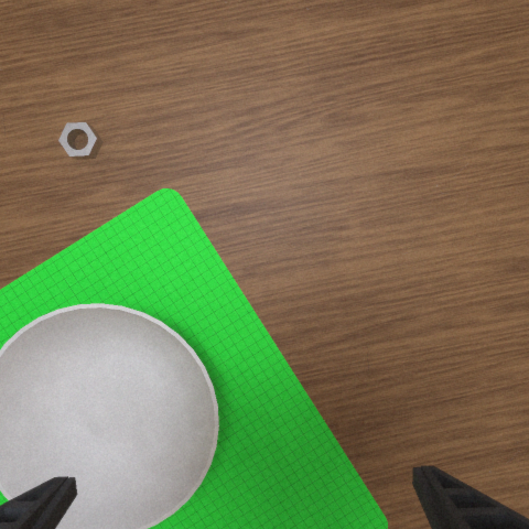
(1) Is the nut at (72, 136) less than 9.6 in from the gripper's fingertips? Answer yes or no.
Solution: no
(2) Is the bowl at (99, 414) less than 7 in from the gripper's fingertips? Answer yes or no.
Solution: no
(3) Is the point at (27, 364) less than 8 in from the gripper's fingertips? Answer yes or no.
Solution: no
